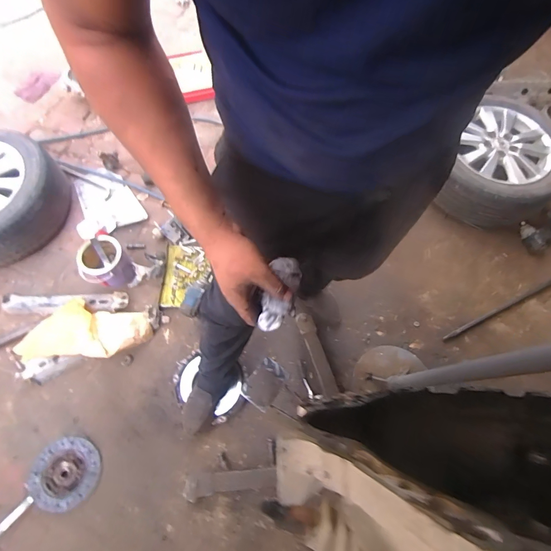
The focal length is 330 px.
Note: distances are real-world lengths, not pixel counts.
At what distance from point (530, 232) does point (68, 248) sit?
1.881m

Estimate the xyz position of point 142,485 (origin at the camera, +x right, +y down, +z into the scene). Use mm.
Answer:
(-399, 630, 996)

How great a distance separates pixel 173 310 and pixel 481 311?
119.9cm

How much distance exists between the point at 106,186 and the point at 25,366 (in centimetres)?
78.6

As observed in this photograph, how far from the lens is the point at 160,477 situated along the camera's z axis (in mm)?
1007

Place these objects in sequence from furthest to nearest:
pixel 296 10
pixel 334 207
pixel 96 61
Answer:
pixel 334 207, pixel 96 61, pixel 296 10

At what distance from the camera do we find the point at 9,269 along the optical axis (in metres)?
1.239

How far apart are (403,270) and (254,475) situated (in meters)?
0.933

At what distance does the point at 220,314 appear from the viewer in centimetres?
78.6

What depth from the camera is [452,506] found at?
16.1 cm

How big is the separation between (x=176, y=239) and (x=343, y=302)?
28.07 inches

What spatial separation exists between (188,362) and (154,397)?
15.8 centimetres

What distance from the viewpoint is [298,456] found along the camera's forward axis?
0.795 feet

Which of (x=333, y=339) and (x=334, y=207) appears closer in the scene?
(x=334, y=207)

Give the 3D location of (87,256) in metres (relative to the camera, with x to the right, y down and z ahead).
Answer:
(-0.683, -0.070, 1.207)

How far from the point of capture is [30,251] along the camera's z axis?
50.05 inches

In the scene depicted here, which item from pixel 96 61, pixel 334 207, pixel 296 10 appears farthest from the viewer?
pixel 334 207

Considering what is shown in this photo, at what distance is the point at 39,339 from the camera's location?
113.2cm

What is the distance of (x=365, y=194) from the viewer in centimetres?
45.2

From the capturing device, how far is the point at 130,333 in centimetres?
112.9

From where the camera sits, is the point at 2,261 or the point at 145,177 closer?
the point at 2,261

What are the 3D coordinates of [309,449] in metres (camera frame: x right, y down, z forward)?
(0.024, 0.124, 0.238)

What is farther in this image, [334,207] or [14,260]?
[14,260]
